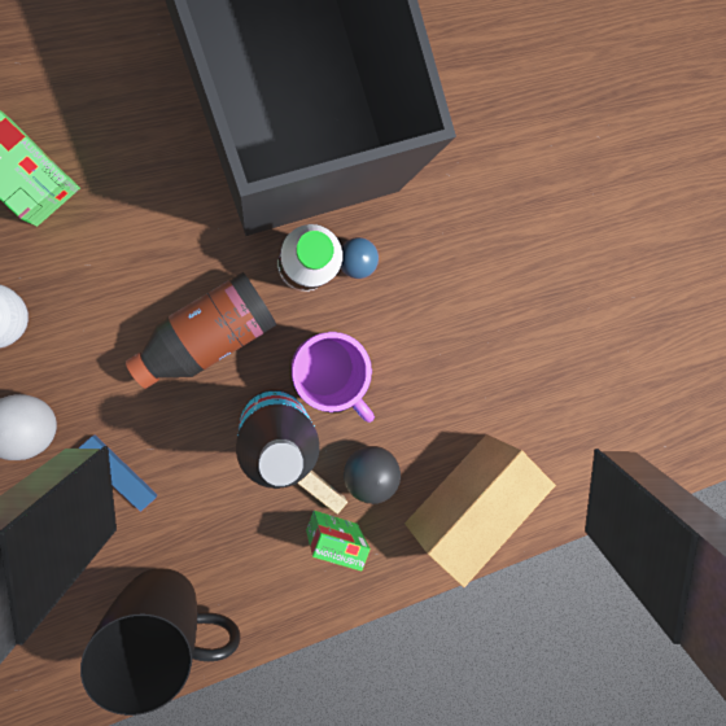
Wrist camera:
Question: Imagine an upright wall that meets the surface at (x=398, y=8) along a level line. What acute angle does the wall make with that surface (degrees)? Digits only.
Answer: 0

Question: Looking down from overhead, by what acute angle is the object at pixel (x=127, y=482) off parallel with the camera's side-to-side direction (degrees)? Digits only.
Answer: 48

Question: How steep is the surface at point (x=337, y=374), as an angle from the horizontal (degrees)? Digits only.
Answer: 0

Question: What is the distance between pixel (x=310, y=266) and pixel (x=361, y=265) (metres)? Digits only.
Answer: 0.087

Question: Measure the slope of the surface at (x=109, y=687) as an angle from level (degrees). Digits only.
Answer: 89

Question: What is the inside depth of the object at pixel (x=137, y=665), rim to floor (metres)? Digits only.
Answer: 0.095

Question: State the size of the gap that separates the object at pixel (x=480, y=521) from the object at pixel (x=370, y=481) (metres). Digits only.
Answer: 0.046

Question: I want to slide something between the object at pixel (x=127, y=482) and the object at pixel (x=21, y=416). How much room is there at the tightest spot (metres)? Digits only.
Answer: 0.023

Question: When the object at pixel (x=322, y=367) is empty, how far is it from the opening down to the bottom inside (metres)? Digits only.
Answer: 0.060

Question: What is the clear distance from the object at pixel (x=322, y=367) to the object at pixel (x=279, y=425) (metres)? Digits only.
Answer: 0.007

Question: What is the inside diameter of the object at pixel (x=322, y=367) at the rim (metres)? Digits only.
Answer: 0.062

